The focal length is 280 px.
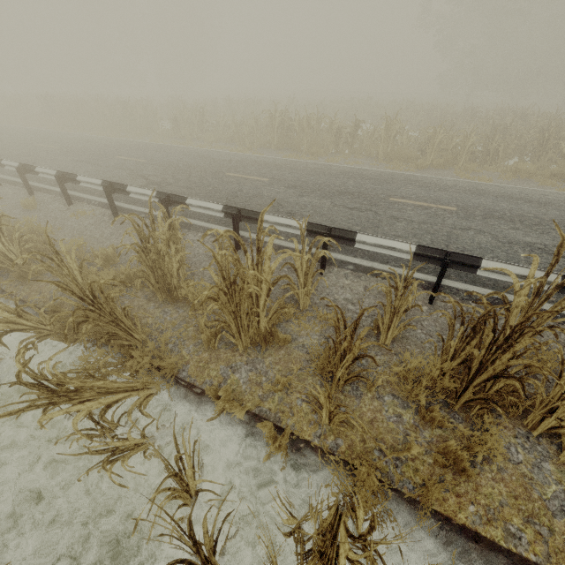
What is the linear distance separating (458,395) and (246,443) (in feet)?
8.50

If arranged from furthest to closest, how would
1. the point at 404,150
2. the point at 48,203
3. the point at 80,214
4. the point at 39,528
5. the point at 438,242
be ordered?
the point at 404,150 → the point at 48,203 → the point at 80,214 → the point at 438,242 → the point at 39,528

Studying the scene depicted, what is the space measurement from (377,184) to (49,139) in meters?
18.0

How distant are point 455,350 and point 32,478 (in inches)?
209

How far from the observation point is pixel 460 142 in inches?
511

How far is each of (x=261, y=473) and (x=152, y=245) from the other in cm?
350

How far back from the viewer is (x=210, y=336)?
13.4 feet

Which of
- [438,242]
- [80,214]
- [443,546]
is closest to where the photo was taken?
[443,546]

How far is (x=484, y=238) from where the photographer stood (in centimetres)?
640

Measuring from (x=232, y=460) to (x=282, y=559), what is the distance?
1069 millimetres

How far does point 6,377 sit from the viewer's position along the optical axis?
4656mm

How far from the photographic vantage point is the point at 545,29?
2738 cm

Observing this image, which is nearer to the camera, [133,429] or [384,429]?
[384,429]

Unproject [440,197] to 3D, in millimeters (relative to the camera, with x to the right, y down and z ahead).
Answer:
(4772, -2566, 8508)

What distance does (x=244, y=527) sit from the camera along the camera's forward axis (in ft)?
10.3

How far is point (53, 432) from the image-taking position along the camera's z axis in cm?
396

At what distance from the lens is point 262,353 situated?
4.09 m

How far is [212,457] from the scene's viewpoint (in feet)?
11.7

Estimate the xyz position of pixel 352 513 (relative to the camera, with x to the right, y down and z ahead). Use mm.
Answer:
(668, 2196, 2688)

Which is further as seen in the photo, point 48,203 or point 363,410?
point 48,203

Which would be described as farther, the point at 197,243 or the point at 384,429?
the point at 197,243
